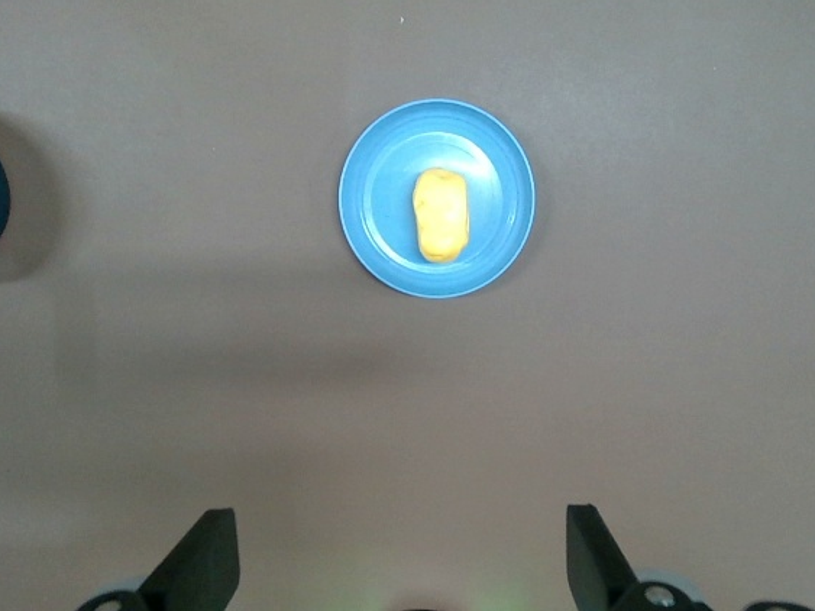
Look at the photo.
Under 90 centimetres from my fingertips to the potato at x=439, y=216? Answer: Yep
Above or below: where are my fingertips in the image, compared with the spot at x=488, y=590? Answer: Above
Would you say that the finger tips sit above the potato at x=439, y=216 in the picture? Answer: Nope
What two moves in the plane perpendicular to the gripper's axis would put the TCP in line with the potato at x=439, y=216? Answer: 1.5 centimetres right / 10.7 centimetres up
